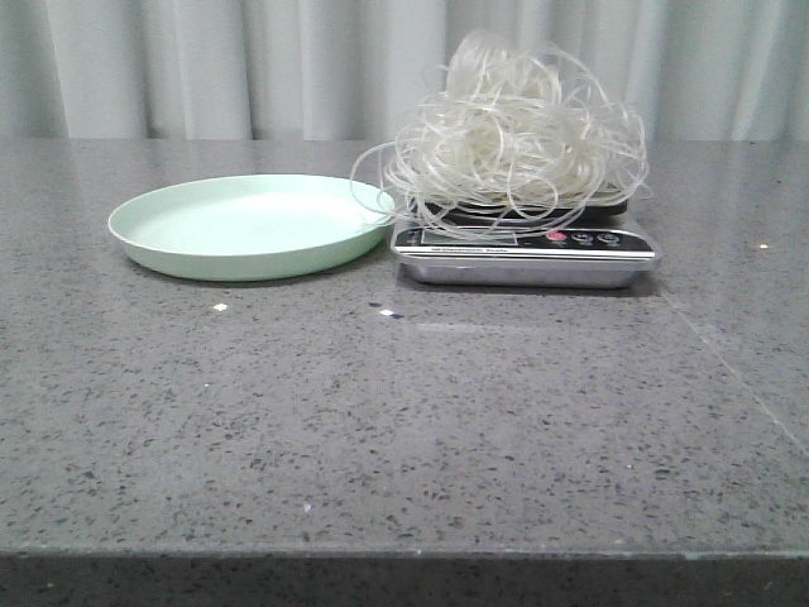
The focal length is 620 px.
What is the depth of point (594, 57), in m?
0.79
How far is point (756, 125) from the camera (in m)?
0.75
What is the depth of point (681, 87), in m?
0.81
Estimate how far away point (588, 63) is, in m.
0.79
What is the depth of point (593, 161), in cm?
38.0
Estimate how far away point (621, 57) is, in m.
0.78
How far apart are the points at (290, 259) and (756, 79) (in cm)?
66.6
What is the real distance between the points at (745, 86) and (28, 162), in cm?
90.4
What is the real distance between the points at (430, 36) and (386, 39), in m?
0.07
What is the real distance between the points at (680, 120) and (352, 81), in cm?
43.3
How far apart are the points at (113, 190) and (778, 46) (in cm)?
82.2
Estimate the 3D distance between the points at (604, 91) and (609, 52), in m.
0.05
